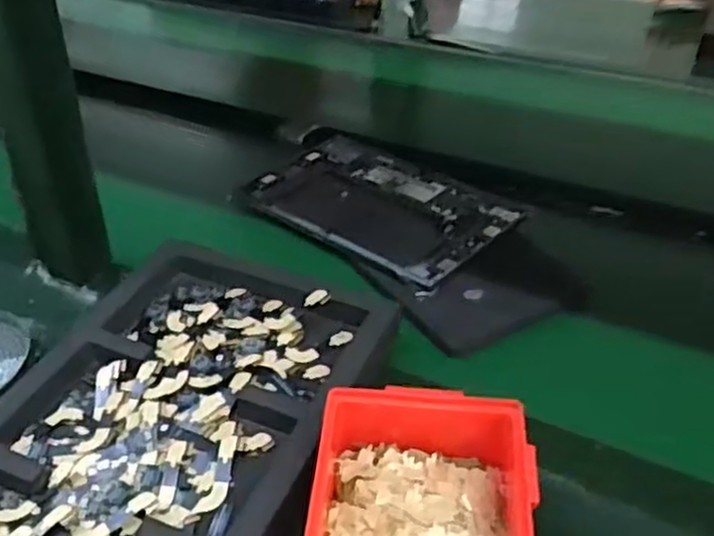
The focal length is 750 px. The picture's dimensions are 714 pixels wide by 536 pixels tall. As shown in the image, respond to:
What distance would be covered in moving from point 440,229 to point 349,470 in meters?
0.299

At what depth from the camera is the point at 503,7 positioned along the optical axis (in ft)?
4.709

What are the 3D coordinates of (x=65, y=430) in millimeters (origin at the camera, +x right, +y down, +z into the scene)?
(-202, 113, 514)

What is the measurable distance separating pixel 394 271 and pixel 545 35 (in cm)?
92.0

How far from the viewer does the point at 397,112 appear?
1.209 metres

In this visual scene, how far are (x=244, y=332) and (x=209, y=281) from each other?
8.3 centimetres

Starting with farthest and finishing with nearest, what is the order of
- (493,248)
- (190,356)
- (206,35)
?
(206,35) > (493,248) > (190,356)

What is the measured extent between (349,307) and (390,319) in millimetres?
34

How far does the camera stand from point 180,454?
49.4 cm

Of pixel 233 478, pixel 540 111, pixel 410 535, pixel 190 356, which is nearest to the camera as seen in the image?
pixel 410 535

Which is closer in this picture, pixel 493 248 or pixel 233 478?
pixel 233 478

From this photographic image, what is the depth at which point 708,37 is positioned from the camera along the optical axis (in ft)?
3.511

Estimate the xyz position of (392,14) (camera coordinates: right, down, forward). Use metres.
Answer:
(0.051, -0.366, 1.089)

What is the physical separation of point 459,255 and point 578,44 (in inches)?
33.17

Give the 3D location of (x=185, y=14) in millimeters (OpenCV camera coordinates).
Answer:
(-305, -451, 1329)

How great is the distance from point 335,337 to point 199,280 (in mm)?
140

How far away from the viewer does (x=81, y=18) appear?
1.391m

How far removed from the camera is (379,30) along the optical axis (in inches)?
44.13

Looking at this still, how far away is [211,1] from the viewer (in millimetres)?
1293

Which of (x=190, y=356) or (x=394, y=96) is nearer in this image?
(x=190, y=356)

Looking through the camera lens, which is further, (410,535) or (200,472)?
(200,472)

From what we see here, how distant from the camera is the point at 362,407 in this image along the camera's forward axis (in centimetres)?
48.0

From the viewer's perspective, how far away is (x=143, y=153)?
0.931 meters
